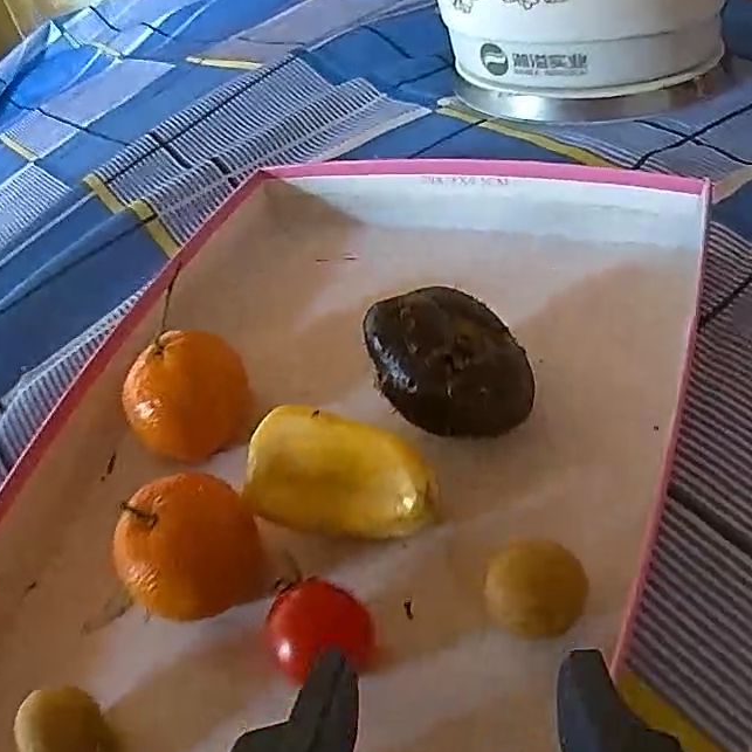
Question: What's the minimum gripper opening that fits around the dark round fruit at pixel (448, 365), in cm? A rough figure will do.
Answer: Probably around 4 cm.

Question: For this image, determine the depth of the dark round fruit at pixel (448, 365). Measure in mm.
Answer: I'd say 186 mm.

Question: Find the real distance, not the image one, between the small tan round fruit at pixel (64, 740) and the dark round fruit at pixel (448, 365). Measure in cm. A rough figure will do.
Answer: Estimated: 14 cm.

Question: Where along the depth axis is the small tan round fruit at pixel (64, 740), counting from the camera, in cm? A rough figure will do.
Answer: It's 15 cm away.

